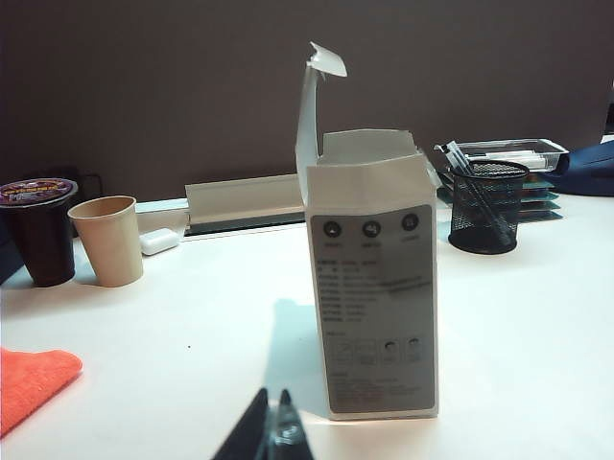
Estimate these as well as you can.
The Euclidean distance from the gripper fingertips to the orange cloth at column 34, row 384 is 35 cm.
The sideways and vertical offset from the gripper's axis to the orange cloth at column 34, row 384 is 22 cm left and 20 cm down.
